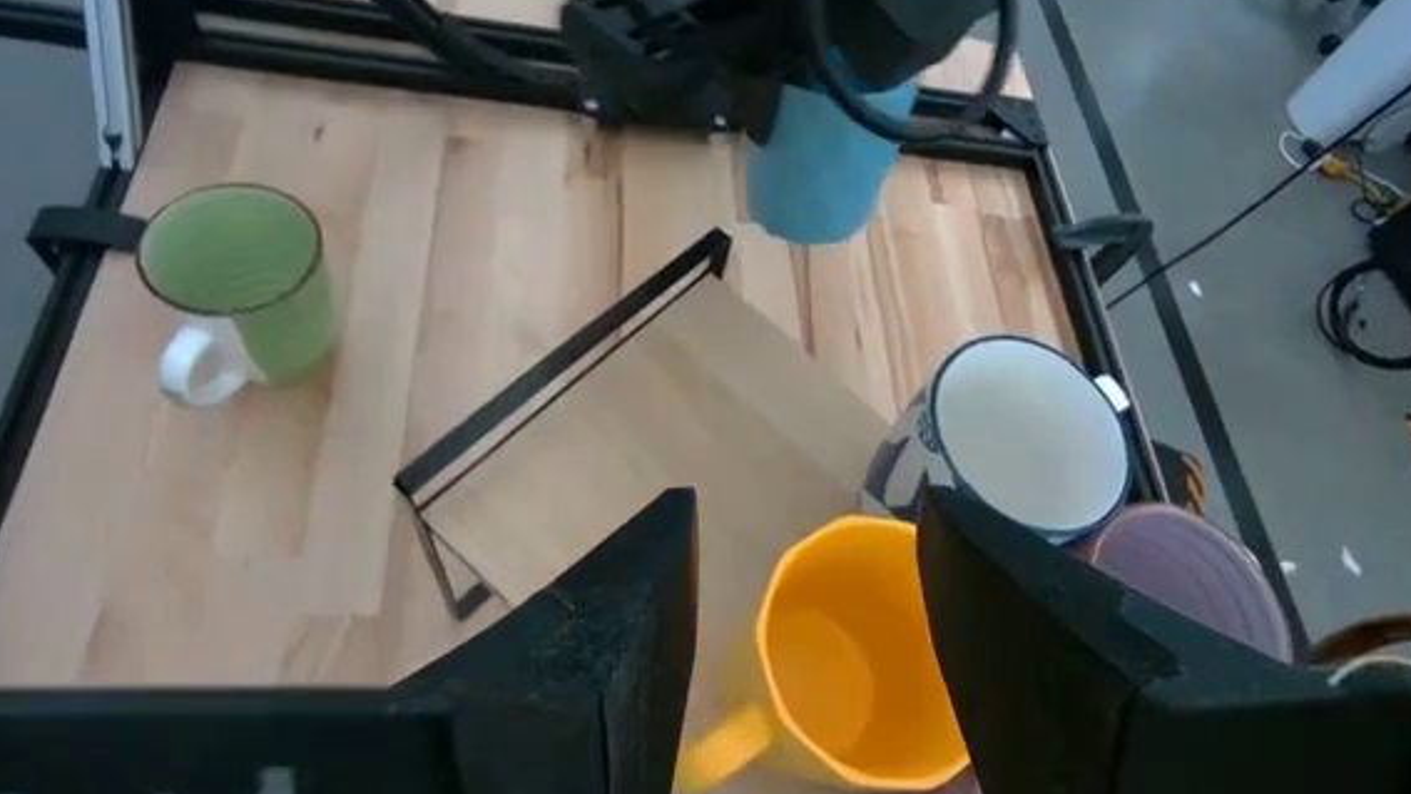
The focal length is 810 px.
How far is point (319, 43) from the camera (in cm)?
63.9
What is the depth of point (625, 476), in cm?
37.9
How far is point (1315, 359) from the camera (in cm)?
205.3
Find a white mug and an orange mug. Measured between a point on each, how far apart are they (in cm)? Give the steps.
White mug: at (1009, 434), depth ~ 31.2 cm
Orange mug: at (842, 718), depth ~ 34.2 cm
Difference in the image plane ~ 13.7 cm
Depth difference = 34.2 - 31.2 = 3.0 cm
Straight-line distance = sqrt(difference in the image plane**2 + depth difference**2) = sqrt(13.7**2 + 3.0**2) = 14.0 cm
